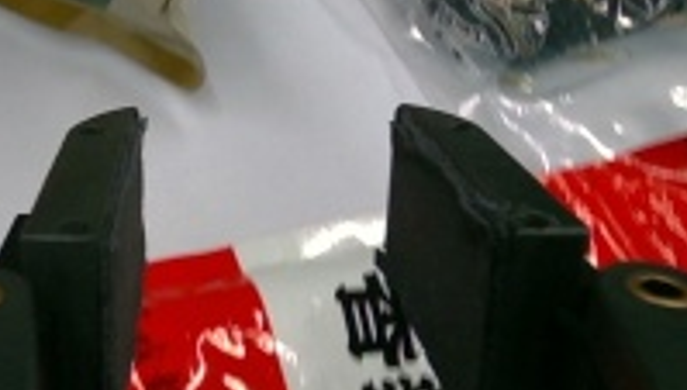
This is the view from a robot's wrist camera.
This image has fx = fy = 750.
Estimate the camera's range to the spot at pixel (x=571, y=174). A rough figure will do. 25cm
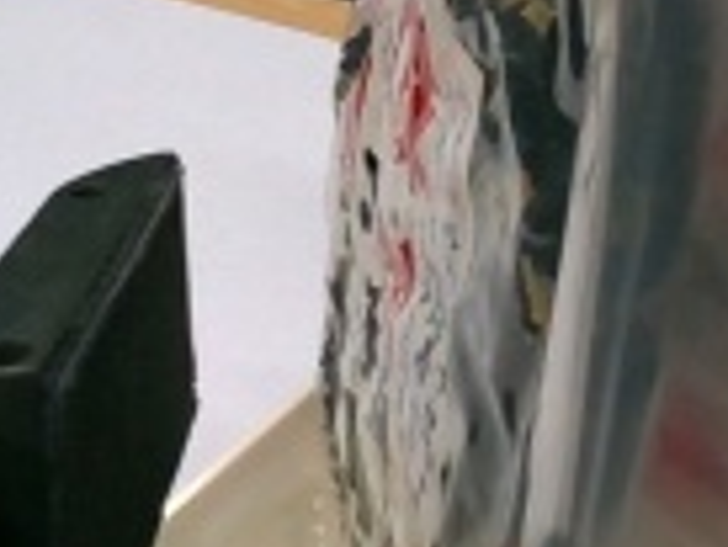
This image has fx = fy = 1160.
Estimate the camera's range to the spot at pixel (x=7, y=347). A rough figure will do. 7cm
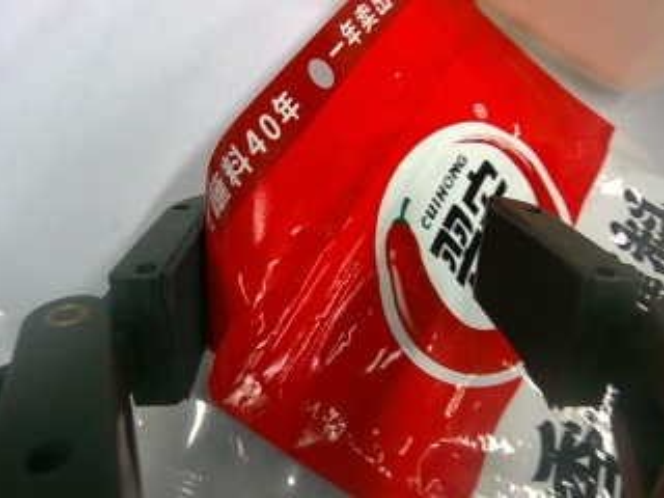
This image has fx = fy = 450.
Estimate the camera's range to the pouch at (x=341, y=270). A rough figure will do. 11cm
